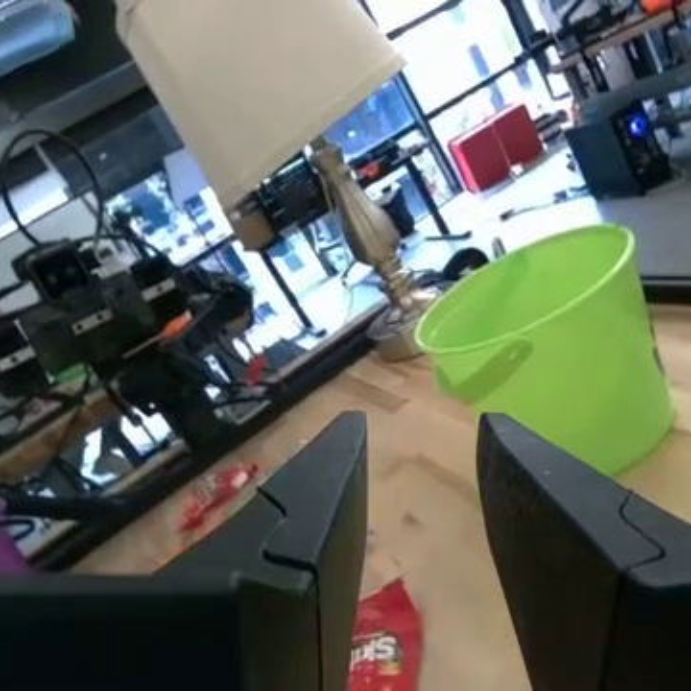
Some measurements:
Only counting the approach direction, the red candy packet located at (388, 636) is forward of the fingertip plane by 163 mm.
